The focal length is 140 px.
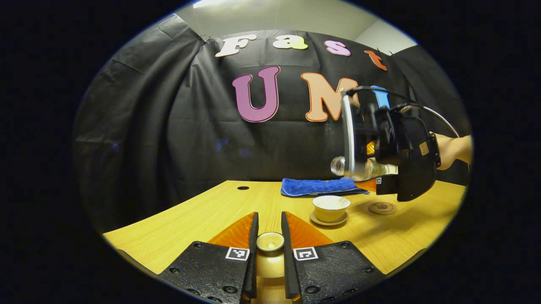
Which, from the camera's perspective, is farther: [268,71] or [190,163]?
[190,163]

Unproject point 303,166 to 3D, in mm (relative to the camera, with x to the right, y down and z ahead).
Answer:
(166, 68, 661)

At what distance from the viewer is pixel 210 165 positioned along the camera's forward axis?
673 millimetres

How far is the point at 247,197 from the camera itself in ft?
1.494

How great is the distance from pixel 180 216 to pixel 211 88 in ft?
2.392

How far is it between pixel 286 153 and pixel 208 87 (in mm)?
622

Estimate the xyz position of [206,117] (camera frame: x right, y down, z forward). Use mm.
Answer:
(-345, -234, 649)

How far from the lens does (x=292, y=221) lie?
124 mm

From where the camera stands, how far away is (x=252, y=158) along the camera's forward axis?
2.236 feet

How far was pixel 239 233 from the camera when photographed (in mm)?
98

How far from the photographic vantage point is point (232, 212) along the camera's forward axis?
330 mm

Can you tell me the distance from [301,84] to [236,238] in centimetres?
74.3

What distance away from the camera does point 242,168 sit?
27.18 inches

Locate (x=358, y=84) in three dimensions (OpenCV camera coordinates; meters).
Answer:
(0.531, -0.484, 0.574)

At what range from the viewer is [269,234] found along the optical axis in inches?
4.00

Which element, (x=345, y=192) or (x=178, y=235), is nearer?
(x=178, y=235)

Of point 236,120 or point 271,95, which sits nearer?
point 271,95

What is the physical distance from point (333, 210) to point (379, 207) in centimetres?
18.1

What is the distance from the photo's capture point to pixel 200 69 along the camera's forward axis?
1.931 feet

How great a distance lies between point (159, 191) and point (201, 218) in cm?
44.6

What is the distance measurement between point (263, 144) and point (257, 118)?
5.84 inches

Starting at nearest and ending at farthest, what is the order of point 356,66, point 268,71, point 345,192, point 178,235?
1. point 178,235
2. point 345,192
3. point 268,71
4. point 356,66

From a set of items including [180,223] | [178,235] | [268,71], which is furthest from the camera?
[268,71]
